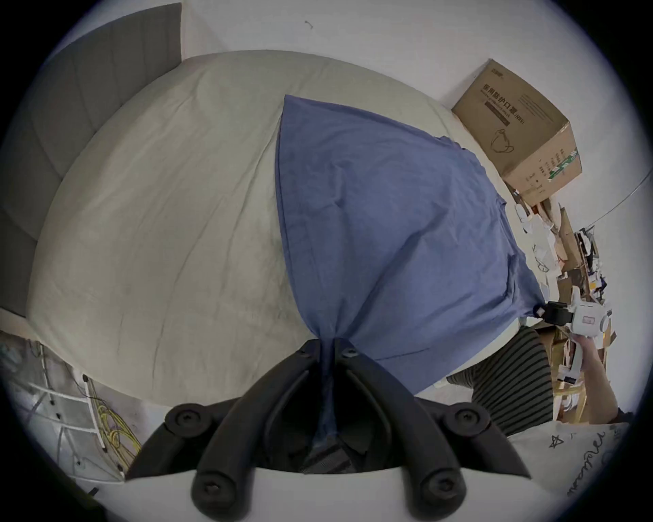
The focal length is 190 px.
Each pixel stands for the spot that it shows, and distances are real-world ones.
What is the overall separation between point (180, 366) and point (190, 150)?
28.5 cm

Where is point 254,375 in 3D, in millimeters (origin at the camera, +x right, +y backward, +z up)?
(-67, -152, -105)

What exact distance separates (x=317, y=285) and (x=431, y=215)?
0.720 feet

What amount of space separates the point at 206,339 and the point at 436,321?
0.848ft

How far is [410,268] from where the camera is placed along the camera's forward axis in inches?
8.95

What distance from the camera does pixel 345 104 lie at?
1.170 ft

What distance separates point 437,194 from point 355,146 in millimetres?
169

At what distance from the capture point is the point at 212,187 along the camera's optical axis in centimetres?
20.0

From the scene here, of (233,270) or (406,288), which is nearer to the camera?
(233,270)

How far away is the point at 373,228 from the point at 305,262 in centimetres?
9.9

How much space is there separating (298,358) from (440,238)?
27.3 cm

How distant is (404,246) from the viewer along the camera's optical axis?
241 mm

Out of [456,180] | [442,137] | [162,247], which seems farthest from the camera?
[442,137]

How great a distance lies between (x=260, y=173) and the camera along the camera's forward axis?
0.737 ft

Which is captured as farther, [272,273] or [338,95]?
[338,95]

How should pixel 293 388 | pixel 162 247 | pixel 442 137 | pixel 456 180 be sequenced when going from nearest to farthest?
pixel 293 388 → pixel 162 247 → pixel 456 180 → pixel 442 137

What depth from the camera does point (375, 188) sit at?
0.261 m

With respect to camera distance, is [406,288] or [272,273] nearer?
[272,273]

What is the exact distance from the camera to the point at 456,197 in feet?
1.065

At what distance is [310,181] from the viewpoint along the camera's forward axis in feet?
0.772

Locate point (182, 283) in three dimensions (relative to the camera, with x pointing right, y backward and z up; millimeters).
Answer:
(-145, -159, -22)

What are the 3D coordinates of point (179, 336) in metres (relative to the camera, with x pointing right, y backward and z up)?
(-0.142, -0.142, -0.072)

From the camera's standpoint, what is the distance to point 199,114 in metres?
0.241
